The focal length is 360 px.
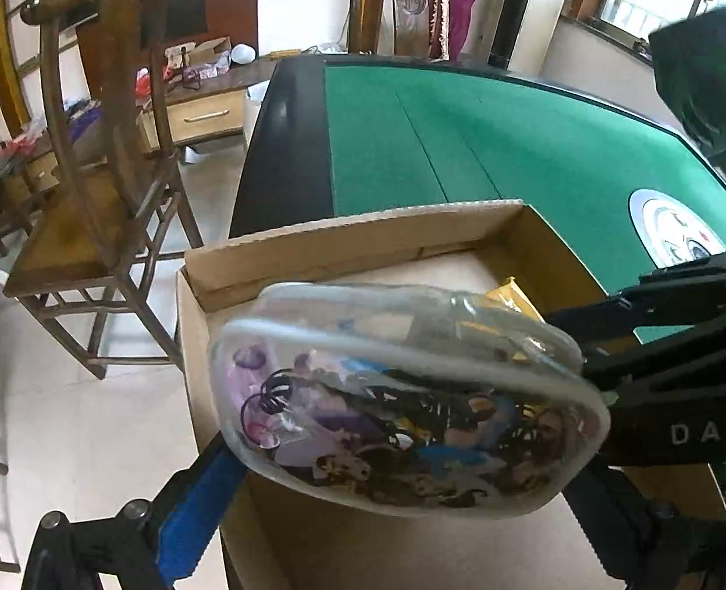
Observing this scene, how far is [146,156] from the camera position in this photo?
0.762m

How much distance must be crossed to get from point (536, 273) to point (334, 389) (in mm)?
175

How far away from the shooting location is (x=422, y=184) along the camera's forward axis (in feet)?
0.913

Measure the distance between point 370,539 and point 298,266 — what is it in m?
0.133

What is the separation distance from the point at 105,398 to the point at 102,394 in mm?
23

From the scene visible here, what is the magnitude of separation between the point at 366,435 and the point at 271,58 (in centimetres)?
212.4

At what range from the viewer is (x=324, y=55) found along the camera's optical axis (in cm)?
47.8

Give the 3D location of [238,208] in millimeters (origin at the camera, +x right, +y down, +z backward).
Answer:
(-93, -65, -251)

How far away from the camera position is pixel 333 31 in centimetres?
163.7

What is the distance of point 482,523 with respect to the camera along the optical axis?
0.125m

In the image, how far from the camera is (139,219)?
0.658 meters

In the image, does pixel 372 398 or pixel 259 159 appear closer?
pixel 372 398

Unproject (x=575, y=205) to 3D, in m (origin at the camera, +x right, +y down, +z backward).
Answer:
(0.197, -0.089, -0.287)

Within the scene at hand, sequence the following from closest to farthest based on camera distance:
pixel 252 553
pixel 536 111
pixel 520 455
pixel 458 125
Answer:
1. pixel 520 455
2. pixel 252 553
3. pixel 458 125
4. pixel 536 111

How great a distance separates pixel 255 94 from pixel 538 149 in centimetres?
127.9

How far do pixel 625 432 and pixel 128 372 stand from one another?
1.210m

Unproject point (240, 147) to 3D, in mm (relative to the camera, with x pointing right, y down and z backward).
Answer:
(-634, -755, -1644)

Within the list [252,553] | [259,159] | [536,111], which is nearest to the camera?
[252,553]

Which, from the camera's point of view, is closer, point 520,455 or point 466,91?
point 520,455

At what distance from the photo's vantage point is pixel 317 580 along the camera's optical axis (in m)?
0.108

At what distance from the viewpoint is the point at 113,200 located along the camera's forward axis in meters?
0.645

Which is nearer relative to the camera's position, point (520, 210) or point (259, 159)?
point (520, 210)

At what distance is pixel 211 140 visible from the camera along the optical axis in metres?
1.583
